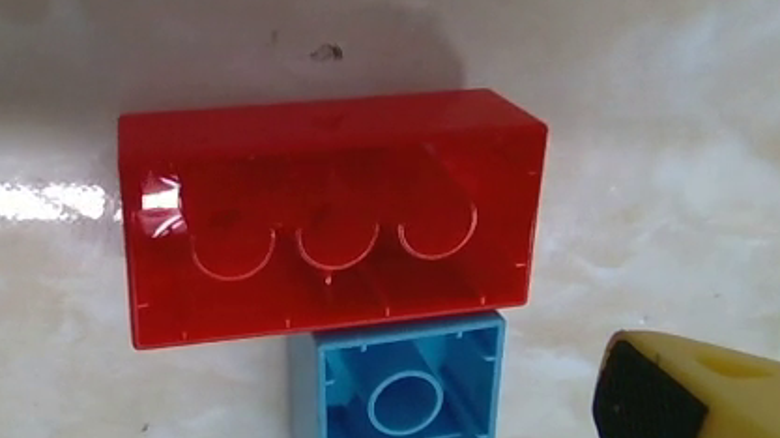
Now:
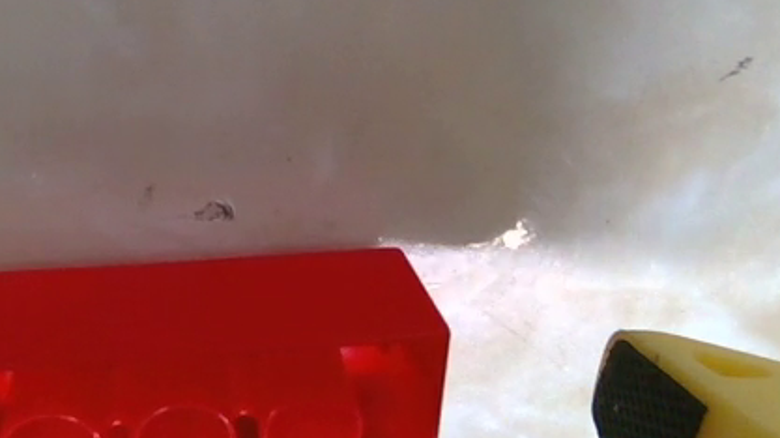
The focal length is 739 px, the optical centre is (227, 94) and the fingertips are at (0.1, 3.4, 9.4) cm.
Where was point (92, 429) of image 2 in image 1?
[263, 221]
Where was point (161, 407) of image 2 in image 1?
[317, 202]
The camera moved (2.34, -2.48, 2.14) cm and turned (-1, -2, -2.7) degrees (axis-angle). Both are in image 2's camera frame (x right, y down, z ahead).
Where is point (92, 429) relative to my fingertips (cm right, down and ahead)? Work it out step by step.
In image 1: (263, 221)
Lens distortion: small
With the camera's turn undone = (263, 221) rotated by (1, 2, 2.7) degrees = (283, 210)
Disparity in y = 210 − 429 = -219 px
Pixels from centre = 210 − 94 = 116 px
Depth = (focal length × move down − pixels from centre × move ahead) / disparity = (739 × (-2.48) − 116 × 2.14) / (-219) = (-1832.72 − 248.24) / (-219) = -2080.96 / (-219) = 9.5 cm
Right of the camera = (x − centre x) × depth / focal length = (92 − 227) × 9.5 / 739 = -1.7 cm
Down from the camera = (y − centre y) × depth / focal length = (429 − 94) × 9.5 / 739 = 4.3 cm
Offset = (right, down, depth) − fingertips = (-1.7, 4.3, 9.5) − (0.1, 3.4, 9.4) = (-1.8, 0.9, 0.1) cm
Is that point where the fingertips would close? yes
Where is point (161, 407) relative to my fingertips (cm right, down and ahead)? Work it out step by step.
In image 1: (317, 202)
Lens distortion: small
With the camera's turn undone = (317, 202) rotated by (1, 2, 2.7) degrees = (338, 194)
Disparity in y = 194 − 407 = -213 px
Pixels from centre = 194 − 94 = 100 px
Depth = (focal length × move down − pixels from centre × move ahead) / disparity = (739 × (-2.48) − 100 × 2.14) / (-213) = (-1832.72 − 214) / (-213) = -2046.72 / (-213) = 9.6 cm
Right of the camera = (x − centre x) × depth / focal length = (161 − 227) × 9.6 / 739 = -0.9 cm
Down from the camera = (y − centre y) × depth / focal length = (407 − 94) × 9.6 / 739 = 4.1 cm
Offset = (right, down, depth) − fingertips = (-0.9, 4.1, 9.6) − (0.1, 3.4, 9.4) = (-1.0, 0.7, 0.2) cm
Is that point where the fingertips would close? yes
